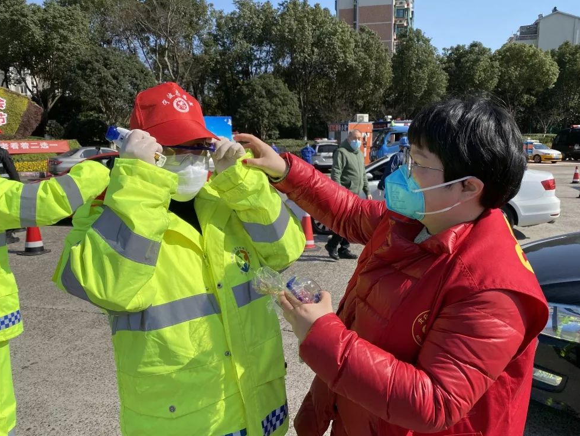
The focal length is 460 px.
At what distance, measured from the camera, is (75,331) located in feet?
15.0

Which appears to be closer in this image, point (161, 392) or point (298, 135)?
point (161, 392)

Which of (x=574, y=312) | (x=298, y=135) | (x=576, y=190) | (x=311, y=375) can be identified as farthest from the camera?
(x=298, y=135)

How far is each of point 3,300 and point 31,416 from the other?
1.32 metres

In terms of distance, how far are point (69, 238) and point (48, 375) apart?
2.98 m

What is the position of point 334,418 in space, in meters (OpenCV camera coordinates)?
(0.15, 0.68, 1.55)

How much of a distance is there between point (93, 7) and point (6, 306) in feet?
117

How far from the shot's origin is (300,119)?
114ft

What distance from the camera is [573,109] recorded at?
1683 inches

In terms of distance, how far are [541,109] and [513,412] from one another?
4925 centimetres

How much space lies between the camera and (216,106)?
36.3m

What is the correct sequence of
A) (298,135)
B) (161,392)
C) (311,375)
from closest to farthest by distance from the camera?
(161,392) < (311,375) < (298,135)

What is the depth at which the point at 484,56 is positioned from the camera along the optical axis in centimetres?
3903

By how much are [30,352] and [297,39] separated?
3079 centimetres

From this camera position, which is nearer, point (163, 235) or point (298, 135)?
point (163, 235)

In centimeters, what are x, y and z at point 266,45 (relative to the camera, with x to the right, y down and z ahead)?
(-171, -1232, 3303)

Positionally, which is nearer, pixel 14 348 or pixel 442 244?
pixel 442 244

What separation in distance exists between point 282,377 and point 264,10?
1314 inches

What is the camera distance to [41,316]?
5003 millimetres

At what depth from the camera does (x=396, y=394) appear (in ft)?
3.37

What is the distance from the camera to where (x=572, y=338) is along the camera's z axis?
2553 millimetres

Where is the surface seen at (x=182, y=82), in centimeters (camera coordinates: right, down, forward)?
(-721, -911, 3116)

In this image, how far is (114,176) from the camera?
1.32 m
